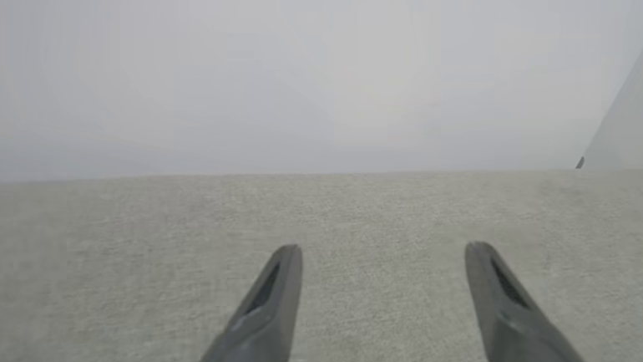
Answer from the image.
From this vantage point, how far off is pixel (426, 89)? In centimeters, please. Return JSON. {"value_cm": 44.9}
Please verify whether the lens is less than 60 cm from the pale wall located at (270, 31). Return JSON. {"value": true}
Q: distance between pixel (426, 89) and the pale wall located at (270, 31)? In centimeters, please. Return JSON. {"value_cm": 17.9}
